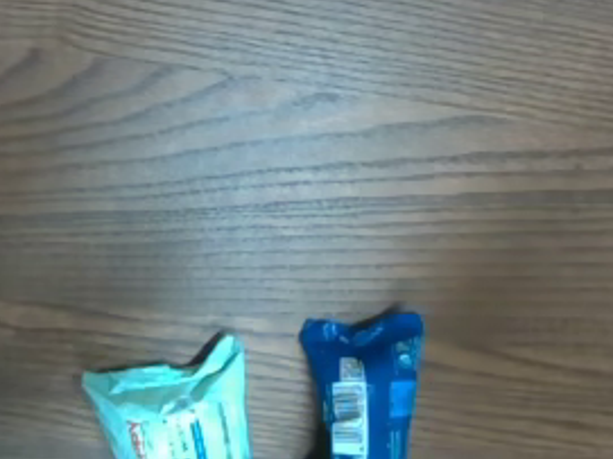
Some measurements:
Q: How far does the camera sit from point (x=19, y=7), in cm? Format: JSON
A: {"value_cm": 33.8}
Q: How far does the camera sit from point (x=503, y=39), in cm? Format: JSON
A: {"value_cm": 40.0}
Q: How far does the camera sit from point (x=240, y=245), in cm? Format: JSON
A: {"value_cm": 37.0}
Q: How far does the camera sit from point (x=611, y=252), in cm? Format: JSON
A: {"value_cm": 42.3}
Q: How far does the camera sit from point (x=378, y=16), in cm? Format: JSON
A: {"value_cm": 38.3}
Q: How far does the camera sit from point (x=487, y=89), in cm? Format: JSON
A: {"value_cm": 39.9}
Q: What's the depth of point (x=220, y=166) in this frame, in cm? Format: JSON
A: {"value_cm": 36.6}
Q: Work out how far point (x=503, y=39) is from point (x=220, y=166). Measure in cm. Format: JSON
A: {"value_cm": 16.1}
